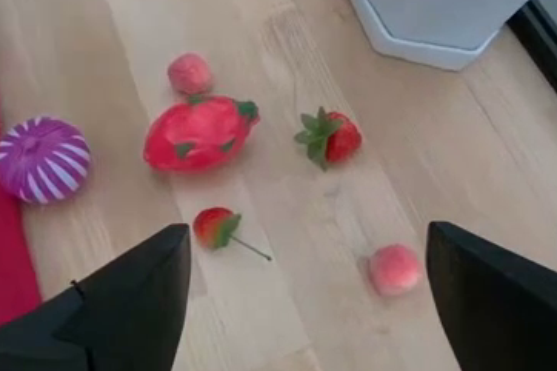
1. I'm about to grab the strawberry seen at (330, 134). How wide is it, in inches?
The strawberry seen at (330, 134): about 1.6in.
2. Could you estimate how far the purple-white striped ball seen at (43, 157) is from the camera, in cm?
29.4cm or so.
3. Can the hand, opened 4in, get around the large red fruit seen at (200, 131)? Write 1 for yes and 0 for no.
1
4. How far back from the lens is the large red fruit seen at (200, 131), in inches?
12.0in, roughly.
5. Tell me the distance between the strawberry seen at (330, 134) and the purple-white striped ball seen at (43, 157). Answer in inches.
Around 7.0in.
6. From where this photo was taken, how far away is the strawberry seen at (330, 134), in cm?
It's about 32.7cm away.
